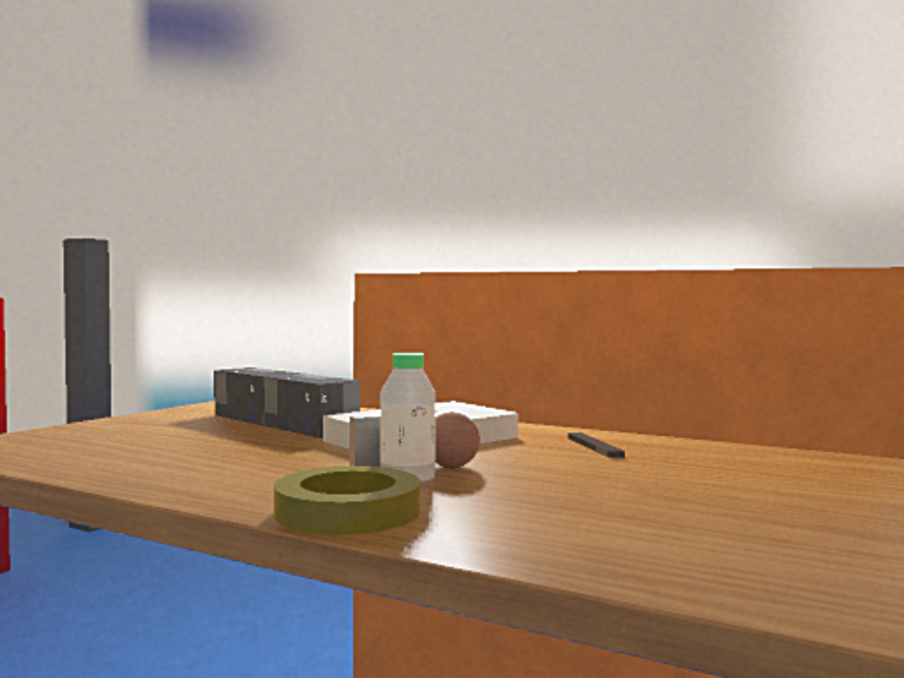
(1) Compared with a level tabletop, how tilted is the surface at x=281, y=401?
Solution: 90°
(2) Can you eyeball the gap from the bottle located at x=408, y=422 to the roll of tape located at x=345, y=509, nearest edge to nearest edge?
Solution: 4 cm
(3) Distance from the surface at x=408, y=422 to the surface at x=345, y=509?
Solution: 16 cm
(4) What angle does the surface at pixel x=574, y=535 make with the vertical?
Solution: 90°
